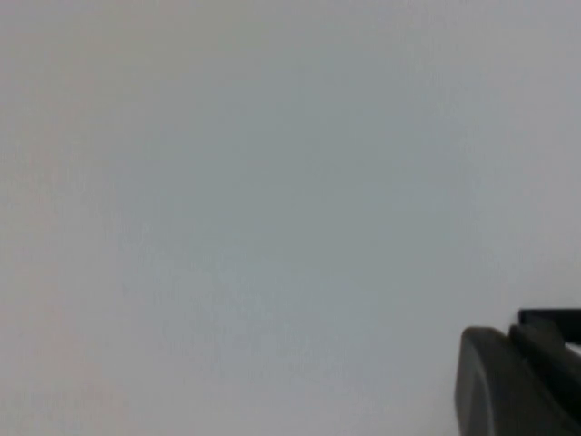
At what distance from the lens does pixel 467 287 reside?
1.977ft

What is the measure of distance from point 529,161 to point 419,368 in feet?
0.835

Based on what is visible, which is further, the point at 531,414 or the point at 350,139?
the point at 350,139

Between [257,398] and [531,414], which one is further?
[257,398]

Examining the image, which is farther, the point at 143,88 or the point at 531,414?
the point at 143,88

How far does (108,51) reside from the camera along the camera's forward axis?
578mm

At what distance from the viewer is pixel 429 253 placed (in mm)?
601

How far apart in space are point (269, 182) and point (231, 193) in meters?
0.042

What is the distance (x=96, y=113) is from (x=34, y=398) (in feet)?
1.016

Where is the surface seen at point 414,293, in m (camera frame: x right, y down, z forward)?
(0.139, 0.075, 0.601)

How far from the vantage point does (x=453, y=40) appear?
1.924 ft

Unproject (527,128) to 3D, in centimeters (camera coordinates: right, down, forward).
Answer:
(25.9, -10.4, 59.6)

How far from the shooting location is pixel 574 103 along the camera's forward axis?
23.26 inches

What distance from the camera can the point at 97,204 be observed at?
0.585m

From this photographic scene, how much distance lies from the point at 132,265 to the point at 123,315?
0.055 m

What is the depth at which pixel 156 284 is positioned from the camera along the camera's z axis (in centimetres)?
59.2

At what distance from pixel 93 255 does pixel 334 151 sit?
0.922ft

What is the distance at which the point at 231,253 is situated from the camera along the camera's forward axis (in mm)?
593

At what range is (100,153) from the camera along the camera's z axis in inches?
22.93

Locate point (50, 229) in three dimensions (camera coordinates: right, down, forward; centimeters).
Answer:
(-25.1, 0.4, 58.6)

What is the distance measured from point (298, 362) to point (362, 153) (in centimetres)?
23.9
